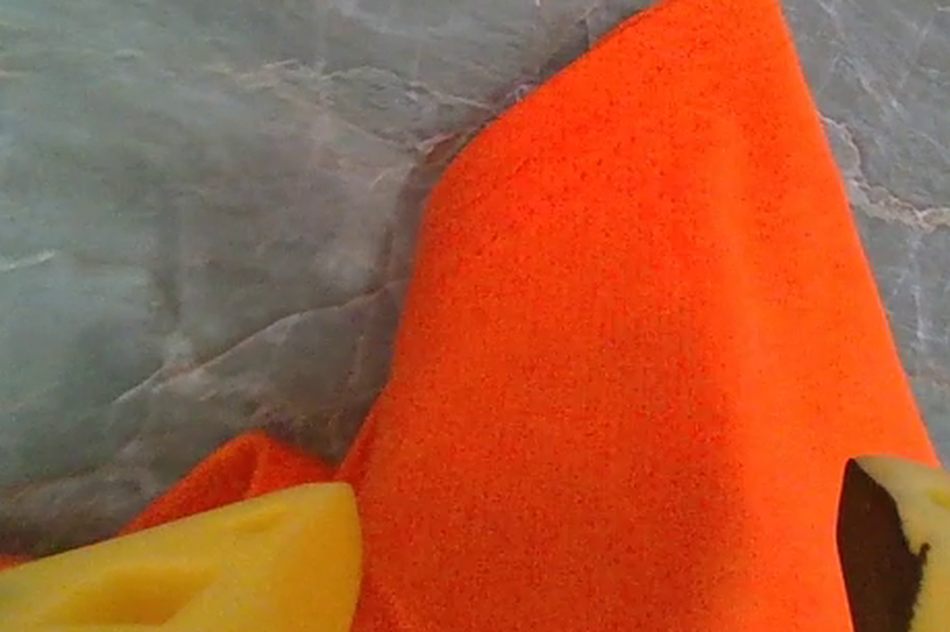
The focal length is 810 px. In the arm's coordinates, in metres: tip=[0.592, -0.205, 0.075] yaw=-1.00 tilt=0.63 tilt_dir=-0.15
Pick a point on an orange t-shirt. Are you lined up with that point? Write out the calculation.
Orange t-shirt: at (645, 372)
Spot straight below the gripper: (510, 435)
Error right in the image ≈ 0.022 m
Error up in the image ≈ 0.008 m
Image right, in the arm's axes = (cos(yaw), sin(yaw)) = (cos(-1.00), sin(-1.00)) = (0.540, -0.841)
Image up, in the arm's axes = (-sin(yaw), cos(yaw)) = (0.841, 0.540)
Move = error right * image right + error up * image up = 0.022 * (0.540, -0.841) + 0.008 * (0.841, 0.540) = (0.019, -0.014) m
Goal = tip + move = (0.592, -0.205) + (0.019, -0.014) = (0.611, -0.219) m
Length of the move = sqrt(0.019^2 + (-0.014)^2) = 0.024 m
Lined up (within 0.02 m)? 0.024 >= 0.02, so no
